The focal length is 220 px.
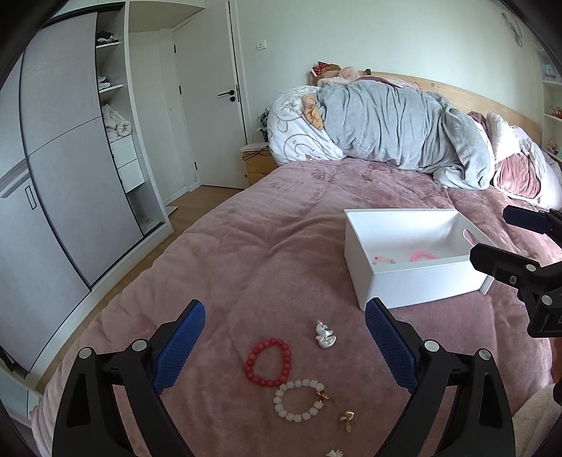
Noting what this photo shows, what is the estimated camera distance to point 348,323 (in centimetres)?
30.0

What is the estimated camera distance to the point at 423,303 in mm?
305

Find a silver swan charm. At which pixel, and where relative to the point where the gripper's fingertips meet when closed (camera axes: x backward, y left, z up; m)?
(325, 334), offset (-0.155, -0.061, -0.097)

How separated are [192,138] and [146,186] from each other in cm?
98.7

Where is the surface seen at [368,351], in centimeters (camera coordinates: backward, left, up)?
(-25.9, -12.0, -15.2)

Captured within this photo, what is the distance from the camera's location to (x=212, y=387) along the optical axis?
22.6cm

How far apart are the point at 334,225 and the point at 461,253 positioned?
0.321 m

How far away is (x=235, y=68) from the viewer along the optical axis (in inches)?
54.40

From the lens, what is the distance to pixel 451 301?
292mm

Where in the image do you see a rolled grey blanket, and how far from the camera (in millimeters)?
(403, 130), 741 millimeters

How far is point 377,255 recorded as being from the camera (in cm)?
42.3

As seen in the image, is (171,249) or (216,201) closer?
(171,249)

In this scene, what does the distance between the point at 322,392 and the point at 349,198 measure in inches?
21.14

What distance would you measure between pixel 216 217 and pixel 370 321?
46.2 cm

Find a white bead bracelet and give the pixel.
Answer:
[299,403]

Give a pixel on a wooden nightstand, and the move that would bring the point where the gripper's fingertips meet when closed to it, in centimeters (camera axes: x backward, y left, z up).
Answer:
[258,163], offset (-132.7, 17.4, 60.0)

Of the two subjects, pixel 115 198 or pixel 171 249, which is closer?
pixel 171 249

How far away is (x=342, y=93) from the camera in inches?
30.87

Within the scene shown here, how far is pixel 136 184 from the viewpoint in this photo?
1307 millimetres

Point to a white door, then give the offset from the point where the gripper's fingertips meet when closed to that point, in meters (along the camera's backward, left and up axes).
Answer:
[210,105], offset (-1.572, 0.701, 1.364)

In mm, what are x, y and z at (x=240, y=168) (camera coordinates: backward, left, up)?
(-2040, 431, 741)

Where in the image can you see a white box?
(420, 279)

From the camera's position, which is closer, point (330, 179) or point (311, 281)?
point (311, 281)
